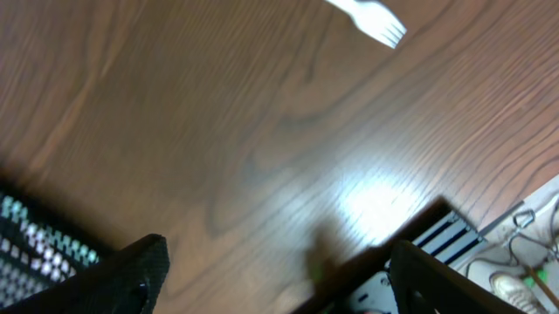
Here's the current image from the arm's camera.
(1) how much sideways and how much vertical for the gripper to target the white plastic fork seen at (377, 22)
I need it in millimetres. Answer in JSON. Use signs: + is right and up.
Solution: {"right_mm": 96, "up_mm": 76}
(2) How far must the jaws travel forward to reach the level of the white plastic fork seen at (377, 22) in millimetres? Answer in JSON.
Solution: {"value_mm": 230}
